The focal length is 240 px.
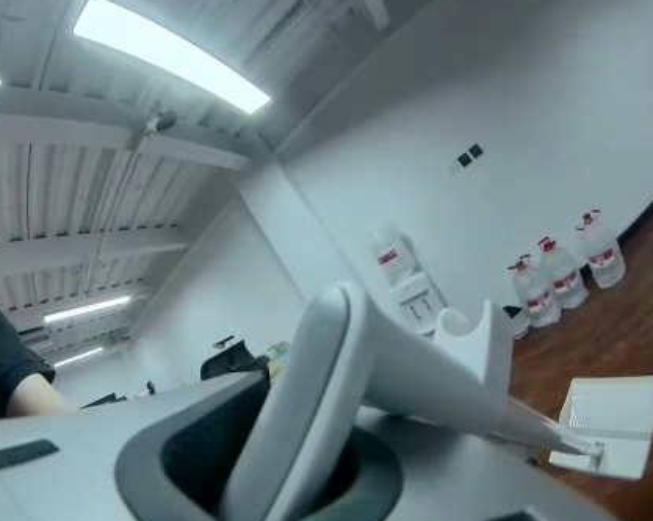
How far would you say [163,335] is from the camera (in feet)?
11.850

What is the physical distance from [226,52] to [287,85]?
85.4 centimetres

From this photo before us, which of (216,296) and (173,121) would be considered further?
(216,296)

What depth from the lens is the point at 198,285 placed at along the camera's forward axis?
3074 mm

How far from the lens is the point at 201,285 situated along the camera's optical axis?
305.0 centimetres

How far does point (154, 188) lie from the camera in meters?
2.039

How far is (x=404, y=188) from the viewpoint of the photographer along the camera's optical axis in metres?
1.998

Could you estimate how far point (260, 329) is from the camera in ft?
9.084

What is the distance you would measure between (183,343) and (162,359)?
87.4 centimetres

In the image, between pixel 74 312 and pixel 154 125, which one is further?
pixel 74 312

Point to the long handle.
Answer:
(528, 424)

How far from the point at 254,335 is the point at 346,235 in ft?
5.648

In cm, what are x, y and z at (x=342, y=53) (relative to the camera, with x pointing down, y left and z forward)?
(-195.3, -25.8, 187.4)

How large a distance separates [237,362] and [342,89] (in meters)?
2.418

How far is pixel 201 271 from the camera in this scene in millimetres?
3011

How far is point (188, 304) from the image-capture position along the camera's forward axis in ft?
10.577

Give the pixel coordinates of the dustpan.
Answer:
[609,418]

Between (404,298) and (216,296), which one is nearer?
(404,298)

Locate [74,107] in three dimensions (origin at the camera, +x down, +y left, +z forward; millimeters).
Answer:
(-934, 1388, 716)
